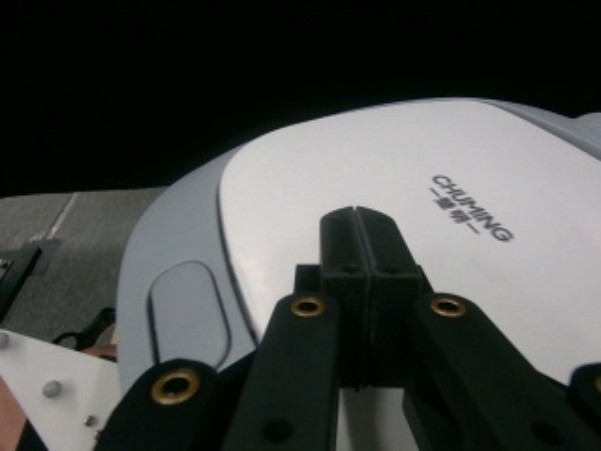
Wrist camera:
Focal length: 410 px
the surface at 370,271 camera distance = 0.081 meters.
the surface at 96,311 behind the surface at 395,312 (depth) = 1.089 meters.
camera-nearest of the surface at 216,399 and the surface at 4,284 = The surface at 216,399.
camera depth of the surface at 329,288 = 0.079 meters.
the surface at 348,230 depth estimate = 0.098 meters.
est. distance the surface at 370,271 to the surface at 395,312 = 0.009 meters.
